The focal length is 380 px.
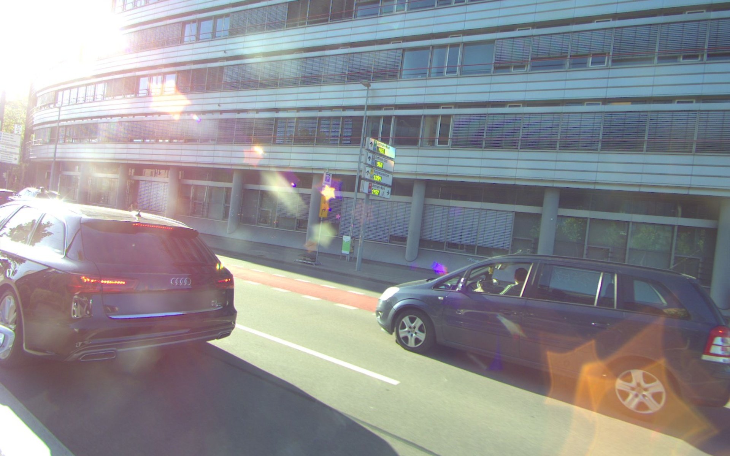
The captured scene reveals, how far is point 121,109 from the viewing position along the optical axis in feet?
92.6

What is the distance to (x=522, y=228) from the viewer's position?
17365mm

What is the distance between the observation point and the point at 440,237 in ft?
61.1

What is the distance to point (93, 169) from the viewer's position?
107ft

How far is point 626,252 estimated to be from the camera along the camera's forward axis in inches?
613

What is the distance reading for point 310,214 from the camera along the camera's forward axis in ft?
69.2

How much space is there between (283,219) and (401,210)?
25.5 ft

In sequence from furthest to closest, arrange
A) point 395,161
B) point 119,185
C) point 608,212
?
point 119,185 > point 395,161 > point 608,212

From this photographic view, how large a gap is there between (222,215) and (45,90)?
27222mm

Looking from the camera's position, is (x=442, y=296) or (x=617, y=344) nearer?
(x=617, y=344)

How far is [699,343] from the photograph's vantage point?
384 cm

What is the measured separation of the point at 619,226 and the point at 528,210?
3.64m

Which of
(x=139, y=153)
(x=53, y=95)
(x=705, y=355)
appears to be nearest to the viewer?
(x=705, y=355)

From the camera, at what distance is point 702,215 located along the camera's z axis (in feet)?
47.9

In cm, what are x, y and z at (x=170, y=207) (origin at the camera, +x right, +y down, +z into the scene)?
(-1368, -206, 2615)

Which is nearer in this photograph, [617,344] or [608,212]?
[617,344]

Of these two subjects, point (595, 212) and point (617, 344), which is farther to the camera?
point (595, 212)

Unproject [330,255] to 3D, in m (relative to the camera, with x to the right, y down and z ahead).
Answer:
(-1.95, 0.92, 20.33)

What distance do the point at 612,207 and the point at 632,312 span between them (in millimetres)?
13911

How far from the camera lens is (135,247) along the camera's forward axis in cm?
324

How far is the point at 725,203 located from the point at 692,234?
1.55 meters

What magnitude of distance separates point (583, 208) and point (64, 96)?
42.0 metres

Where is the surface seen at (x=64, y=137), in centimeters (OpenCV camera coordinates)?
(-2659, -848, 3295)
